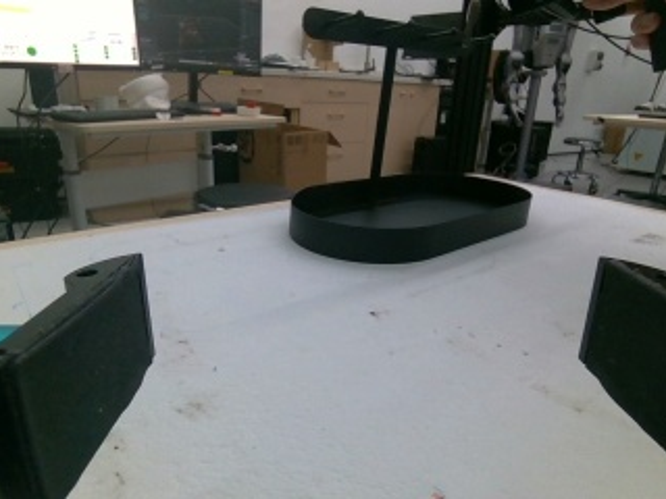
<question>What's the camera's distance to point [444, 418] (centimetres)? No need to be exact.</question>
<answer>20 cm</answer>
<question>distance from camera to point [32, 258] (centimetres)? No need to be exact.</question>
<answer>34 cm</answer>
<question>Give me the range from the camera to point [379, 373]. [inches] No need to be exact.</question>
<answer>9 in</answer>
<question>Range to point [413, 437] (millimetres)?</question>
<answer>186 mm</answer>
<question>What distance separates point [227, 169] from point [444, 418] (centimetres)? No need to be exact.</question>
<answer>248 cm</answer>
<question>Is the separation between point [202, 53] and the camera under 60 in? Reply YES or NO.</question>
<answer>NO</answer>
